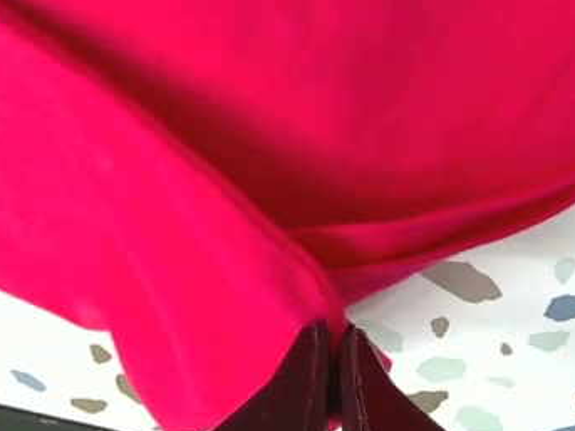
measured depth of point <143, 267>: 19.1 centimetres
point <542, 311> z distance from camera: 16.8 centimetres
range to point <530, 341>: 17.6 centimetres
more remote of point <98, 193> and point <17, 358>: point <17, 358>
